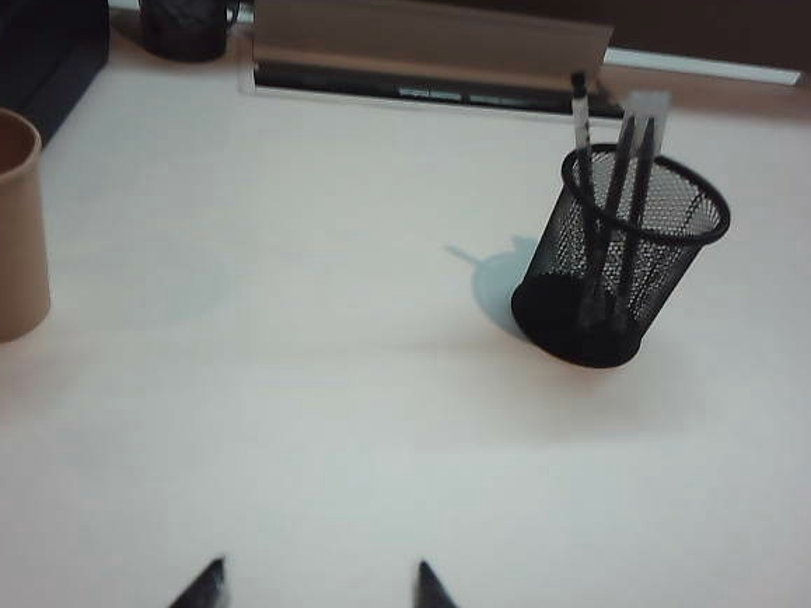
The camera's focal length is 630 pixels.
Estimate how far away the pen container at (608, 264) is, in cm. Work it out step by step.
Physical size: about 12.7 cm
Edges: (581, 364), (659, 157)
Size in the image = sqrt((659 - 581)^2 + (364 - 157)^2) = 221 px
Distance from the camera = focal length * physical size / size in the image = 630 * 12.7 / 221 = 36.2 cm
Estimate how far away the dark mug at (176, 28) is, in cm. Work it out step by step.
Physical size: about 7.3 cm
Edges: (142, 28), (227, 28)
Size in the image = 227 - 142 = 85 px
Distance from the camera = focal length * physical size / size in the image = 630 * 7.3 / 85 = 54.1 cm
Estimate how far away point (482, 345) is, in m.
0.375
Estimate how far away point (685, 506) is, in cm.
31.8
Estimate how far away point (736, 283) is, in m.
0.466
